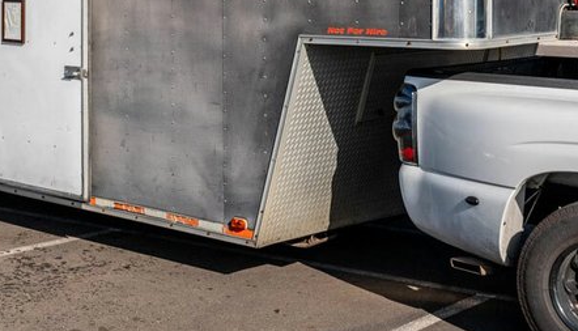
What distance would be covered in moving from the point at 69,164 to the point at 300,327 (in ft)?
7.55

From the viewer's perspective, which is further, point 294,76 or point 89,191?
point 89,191

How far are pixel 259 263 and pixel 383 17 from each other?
2496mm

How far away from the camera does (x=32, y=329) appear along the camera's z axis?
674 centimetres

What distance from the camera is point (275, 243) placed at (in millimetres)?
7853

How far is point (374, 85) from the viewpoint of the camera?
746 centimetres

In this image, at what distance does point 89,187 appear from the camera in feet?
26.7

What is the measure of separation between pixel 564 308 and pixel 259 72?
7.34 feet

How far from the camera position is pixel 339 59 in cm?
707

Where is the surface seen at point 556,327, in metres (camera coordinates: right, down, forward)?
(1.36, 0.82, 6.16)

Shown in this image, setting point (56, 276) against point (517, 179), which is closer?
point (517, 179)

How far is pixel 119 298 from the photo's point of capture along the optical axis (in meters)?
7.39

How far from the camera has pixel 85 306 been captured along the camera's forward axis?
23.6 ft

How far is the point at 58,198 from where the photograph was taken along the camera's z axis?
8361 mm

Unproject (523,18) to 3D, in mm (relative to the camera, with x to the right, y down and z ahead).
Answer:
(1308, -821, 6623)

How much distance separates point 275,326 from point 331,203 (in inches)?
43.7

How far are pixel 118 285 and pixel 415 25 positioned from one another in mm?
2740

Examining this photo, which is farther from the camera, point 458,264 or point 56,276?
point 56,276

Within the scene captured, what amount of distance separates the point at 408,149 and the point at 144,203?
1964 mm

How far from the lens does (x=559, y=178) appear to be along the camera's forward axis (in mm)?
6222

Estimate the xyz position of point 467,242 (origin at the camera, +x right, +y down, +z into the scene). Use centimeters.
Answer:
(97, 42, 657)
